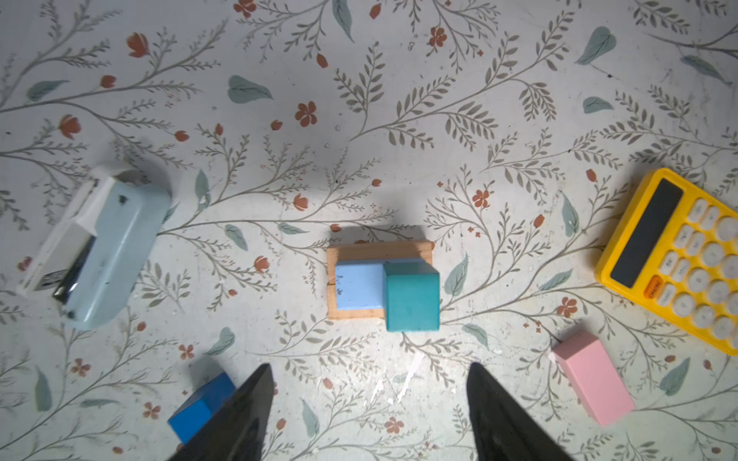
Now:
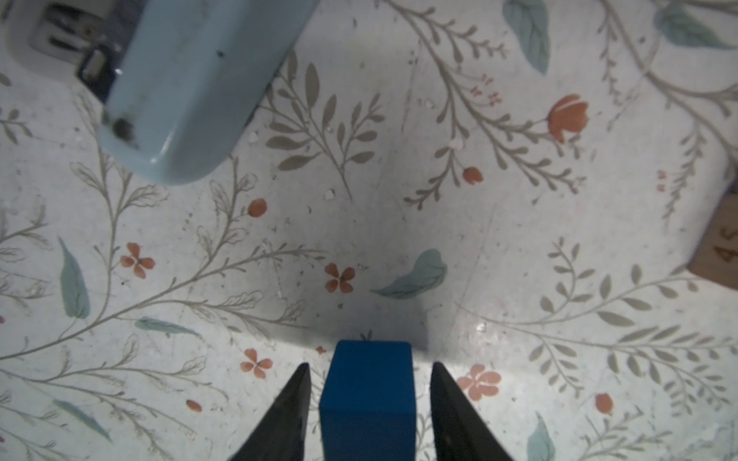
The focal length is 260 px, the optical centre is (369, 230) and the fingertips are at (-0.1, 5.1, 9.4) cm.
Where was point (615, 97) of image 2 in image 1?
[275, 254]
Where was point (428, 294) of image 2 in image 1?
[230, 349]
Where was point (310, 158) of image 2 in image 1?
[162, 299]
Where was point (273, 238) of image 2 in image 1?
[151, 339]
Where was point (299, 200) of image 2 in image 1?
[160, 318]
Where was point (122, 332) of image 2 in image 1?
[71, 412]
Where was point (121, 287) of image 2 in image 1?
[71, 385]
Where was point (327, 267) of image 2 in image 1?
[179, 347]
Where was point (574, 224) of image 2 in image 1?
[280, 303]
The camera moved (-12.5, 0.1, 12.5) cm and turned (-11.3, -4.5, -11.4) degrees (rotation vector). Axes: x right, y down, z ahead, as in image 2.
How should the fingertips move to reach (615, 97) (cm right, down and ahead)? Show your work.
Match in image 1: (275, 254)
Lens distortion: small
Without the rotation = (275, 254) rotated by (11.3, 4.5, 11.4) degrees = (299, 186)
Shift in x = 299 - 615 = -316 px
Pixels from centre = 299 - 369 = -70 px
Depth = (focal length · move right - pixels from centre · move ahead) / shift = (260 · (-12.5) - (-70) · 12.5) / (-316) = (-3250 - (-875)) / (-316) = -2375 / (-316) = 7.5 cm
Right of the camera ≈ 7.2 cm
Down from the camera ≈ -3.6 cm
Offset = (right, down, depth) - fingertips = (7.2, -3.6, 7.5) - (-0.1, 5.1, 9.4) = (7.3, -8.7, -1.9) cm
Between the fingers? no
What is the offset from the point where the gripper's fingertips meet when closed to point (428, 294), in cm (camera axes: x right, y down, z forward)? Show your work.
Match in image 1: (230, 349)
Lens distortion: small
Without the rotation = (230, 349) rotated by (11.3, 4.5, 11.4) degrees = (248, 264)
Shift in x = 248 - 428 = -180 px
Pixels from centre = 248 - 369 = -121 px
Depth = (focal length · move right - pixels from centre · move ahead) / shift = (260 · (-12.5) - (-121) · 12.5) / (-180) = (-3250 - (-1512.5)) / (-180) = -1737.5 / (-180) = 9.7 cm
Right of the camera ≈ 2.2 cm
Down from the camera ≈ 2.2 cm
Offset = (right, down, depth) - fingertips = (2.2, 2.2, 9.7) - (-0.1, 5.1, 9.4) = (2.3, -2.9, 0.3) cm
Between the fingers? no
